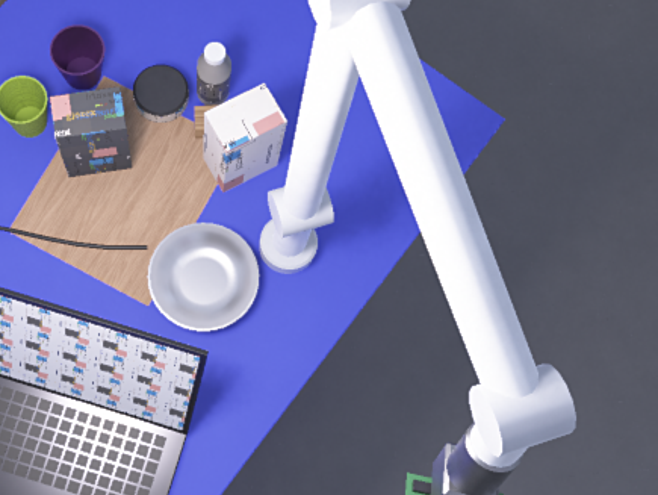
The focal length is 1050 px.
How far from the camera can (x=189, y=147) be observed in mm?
1596

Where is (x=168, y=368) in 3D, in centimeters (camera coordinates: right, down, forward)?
(-21.0, 15.9, 136.9)

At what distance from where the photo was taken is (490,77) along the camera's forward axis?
273.9 centimetres

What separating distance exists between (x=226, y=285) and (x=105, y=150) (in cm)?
26.4

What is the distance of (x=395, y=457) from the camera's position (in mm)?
2451

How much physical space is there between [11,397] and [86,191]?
0.326 m

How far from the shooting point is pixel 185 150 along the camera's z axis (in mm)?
1594

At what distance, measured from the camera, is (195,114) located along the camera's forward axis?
1.571 meters

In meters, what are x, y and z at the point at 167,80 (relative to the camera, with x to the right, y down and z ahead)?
(-0.245, -0.253, 1.583)

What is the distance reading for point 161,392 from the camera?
1.410 m

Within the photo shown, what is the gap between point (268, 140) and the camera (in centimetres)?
146.6

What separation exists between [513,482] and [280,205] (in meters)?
1.358

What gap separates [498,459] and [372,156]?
0.733m

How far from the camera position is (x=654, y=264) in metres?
2.658

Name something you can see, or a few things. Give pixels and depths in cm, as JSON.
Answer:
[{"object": "bottle", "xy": [214, 74], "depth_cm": 152.0}, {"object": "bowl", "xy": [203, 276], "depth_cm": 154.2}, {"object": "box", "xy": [242, 136], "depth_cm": 142.0}]
